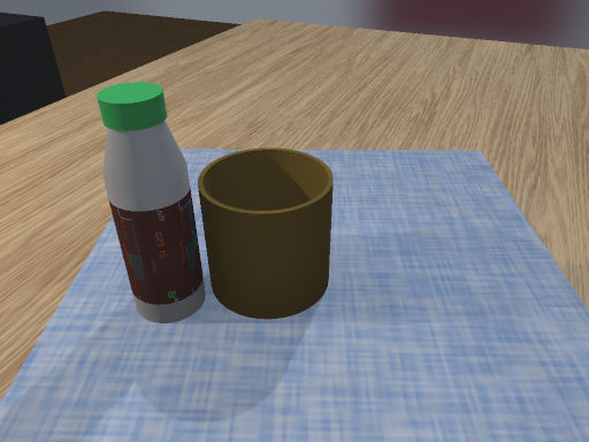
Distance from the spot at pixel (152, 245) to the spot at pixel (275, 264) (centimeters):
6.5
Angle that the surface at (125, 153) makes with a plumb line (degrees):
17
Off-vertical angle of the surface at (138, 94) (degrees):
90
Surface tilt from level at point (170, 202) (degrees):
89
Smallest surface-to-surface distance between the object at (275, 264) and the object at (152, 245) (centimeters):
0.4
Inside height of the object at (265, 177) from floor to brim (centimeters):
6.7
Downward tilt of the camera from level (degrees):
34
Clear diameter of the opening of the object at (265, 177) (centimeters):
7.1
